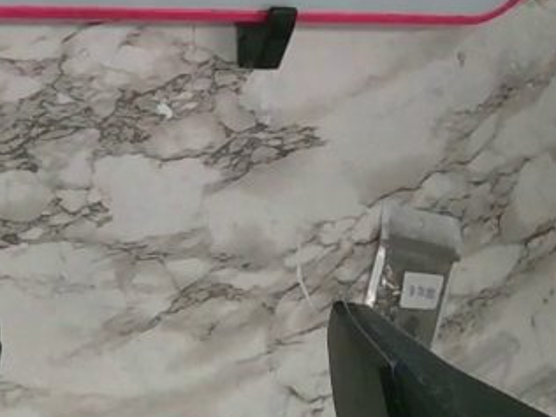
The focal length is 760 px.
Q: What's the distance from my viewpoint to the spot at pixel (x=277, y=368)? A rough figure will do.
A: 16 inches
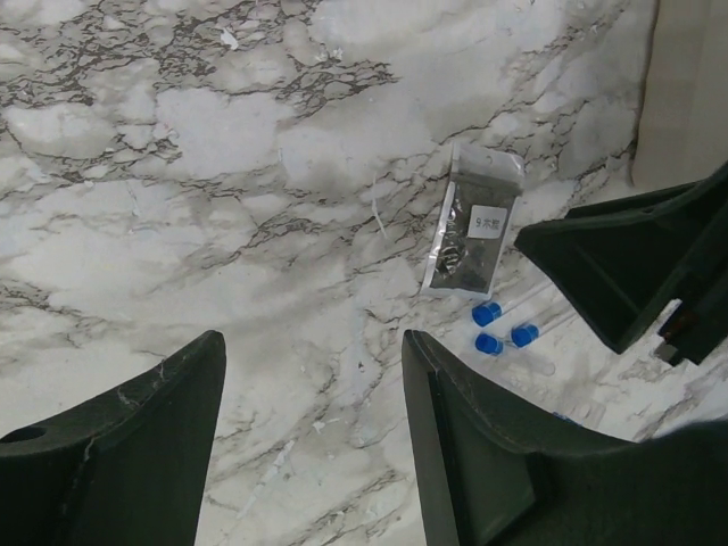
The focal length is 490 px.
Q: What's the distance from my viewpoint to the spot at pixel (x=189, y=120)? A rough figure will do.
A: 9 inches
